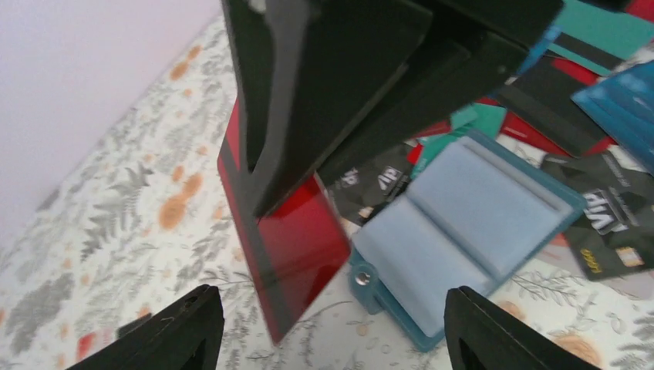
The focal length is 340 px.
Distance from the jaw tips to the card holder at (482,210) along the approach axis?
Options: 271 mm | 141 mm | 38 mm | 74 mm
141 mm
Checking alignment with the card holder at (482,210): does the arm go left or right?
Options: right | left
right
